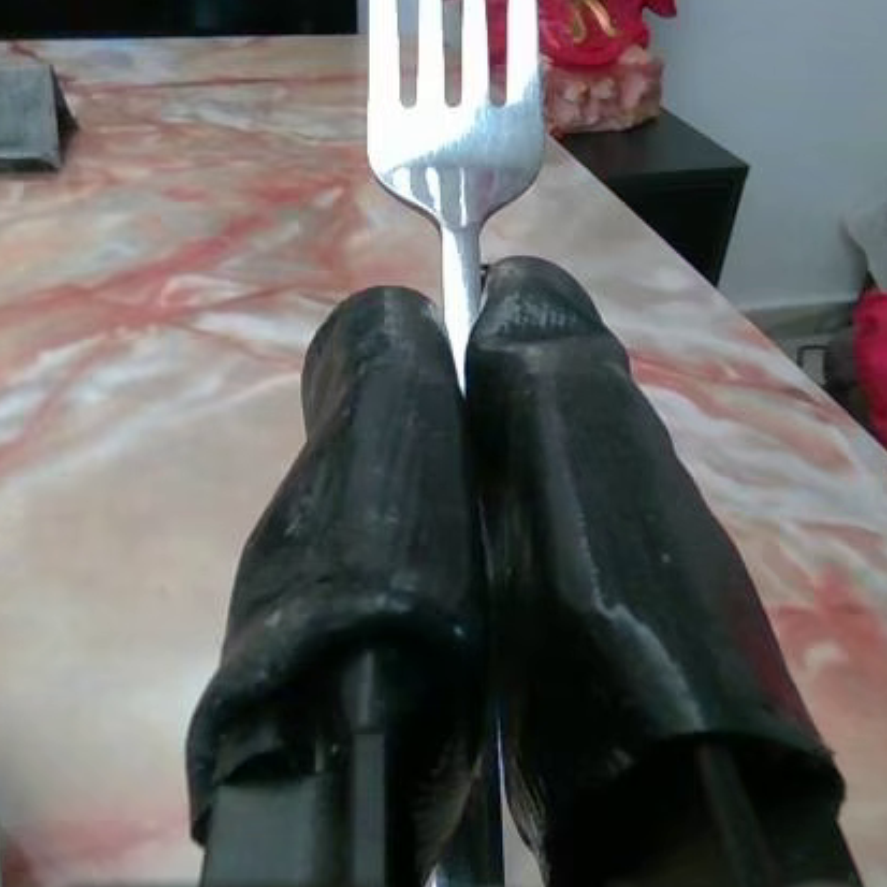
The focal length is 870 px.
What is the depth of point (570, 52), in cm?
107.0
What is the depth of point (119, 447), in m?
0.314
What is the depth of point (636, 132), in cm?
111.7
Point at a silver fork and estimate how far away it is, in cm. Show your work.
Position in the image: (458, 162)
Opposite edges: (370, 156), (542, 156)
Apparent span = 542 - 370 = 172 px
True span ≈ 2.3 cm
Distance = focal length · true span / apparent span = 870 · 2.3 / 172 = 11.6 cm
